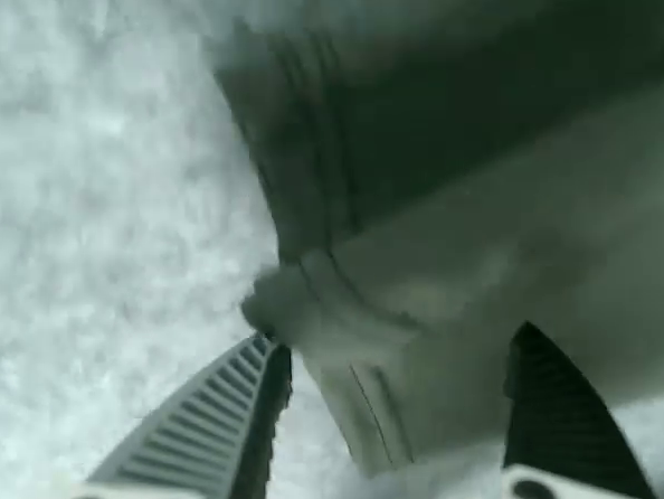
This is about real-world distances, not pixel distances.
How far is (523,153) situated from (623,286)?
60 millimetres

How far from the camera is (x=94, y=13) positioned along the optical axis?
0.325 ft

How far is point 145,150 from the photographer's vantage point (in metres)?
0.117

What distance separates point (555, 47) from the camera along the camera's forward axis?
4.26 inches

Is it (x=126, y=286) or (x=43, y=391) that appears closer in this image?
(x=126, y=286)

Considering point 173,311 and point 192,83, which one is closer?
point 192,83

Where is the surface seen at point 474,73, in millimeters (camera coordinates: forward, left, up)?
(110, -31, 38)

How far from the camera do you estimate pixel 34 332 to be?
0.149m

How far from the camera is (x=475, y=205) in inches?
5.16

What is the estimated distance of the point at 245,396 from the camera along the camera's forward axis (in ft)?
0.326

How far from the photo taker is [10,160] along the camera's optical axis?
4.57 inches

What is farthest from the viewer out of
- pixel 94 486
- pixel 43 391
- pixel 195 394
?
pixel 43 391

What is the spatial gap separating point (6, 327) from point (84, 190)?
0.056m

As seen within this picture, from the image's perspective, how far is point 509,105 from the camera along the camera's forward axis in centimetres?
11.5

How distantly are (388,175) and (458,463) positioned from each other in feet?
0.482

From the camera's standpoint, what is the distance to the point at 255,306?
14.7 cm

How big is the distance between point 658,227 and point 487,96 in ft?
0.218

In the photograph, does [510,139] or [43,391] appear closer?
[510,139]

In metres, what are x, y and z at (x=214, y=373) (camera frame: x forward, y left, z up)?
(0.106, 0.025, -0.026)

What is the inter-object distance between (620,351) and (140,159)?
0.518 ft

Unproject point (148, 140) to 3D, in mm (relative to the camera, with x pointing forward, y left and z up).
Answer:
(115, 42, 25)

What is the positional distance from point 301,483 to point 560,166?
0.164 metres

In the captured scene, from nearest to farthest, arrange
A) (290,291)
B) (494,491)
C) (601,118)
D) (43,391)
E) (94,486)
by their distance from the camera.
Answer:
(94,486)
(601,118)
(290,291)
(43,391)
(494,491)
